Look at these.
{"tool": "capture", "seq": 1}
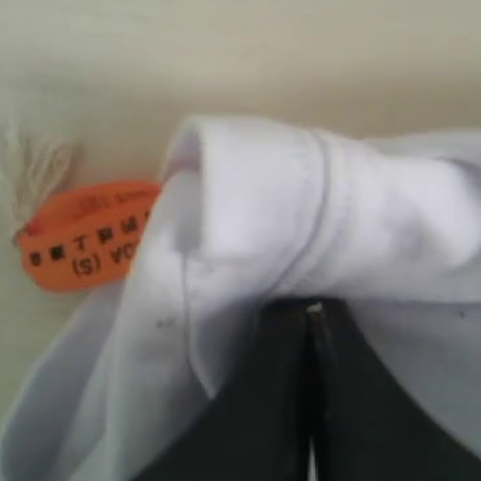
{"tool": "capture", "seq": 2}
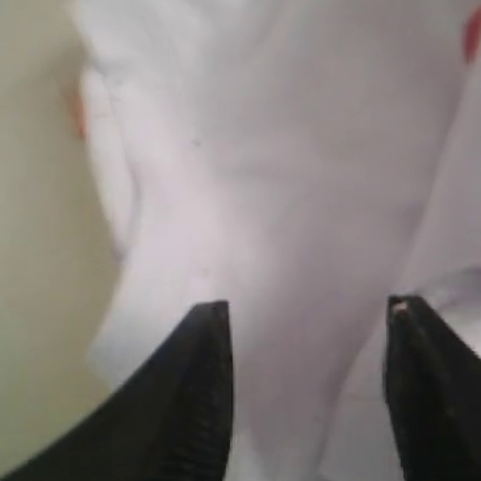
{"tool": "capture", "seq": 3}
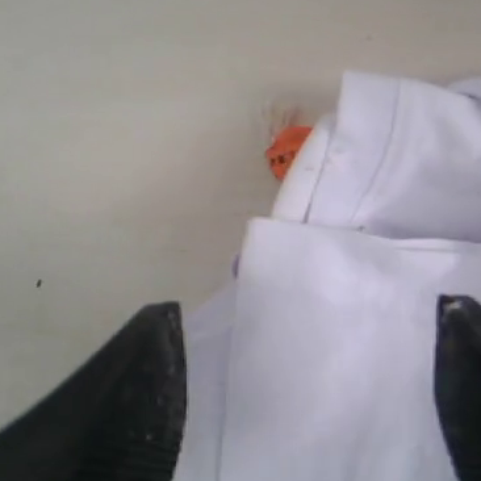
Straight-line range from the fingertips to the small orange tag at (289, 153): 14 cm.
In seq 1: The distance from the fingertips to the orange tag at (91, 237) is 4 cm.
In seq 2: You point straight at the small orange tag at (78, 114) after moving 8 cm left and 1 cm up.
